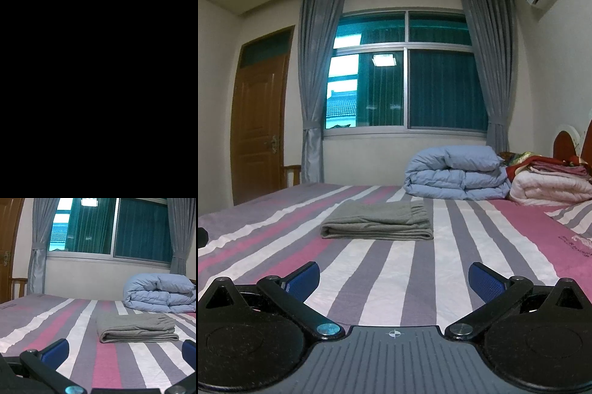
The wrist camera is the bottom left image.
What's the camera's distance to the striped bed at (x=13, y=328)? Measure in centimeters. 59.8 cm
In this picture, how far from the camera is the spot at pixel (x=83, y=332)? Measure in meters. 0.623 m
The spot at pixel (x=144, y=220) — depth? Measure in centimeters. 203.9 cm
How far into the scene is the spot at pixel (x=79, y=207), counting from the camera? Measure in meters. 2.022 m
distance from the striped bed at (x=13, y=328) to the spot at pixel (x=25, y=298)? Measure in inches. 27.5 in
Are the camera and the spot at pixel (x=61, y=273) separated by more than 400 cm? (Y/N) N
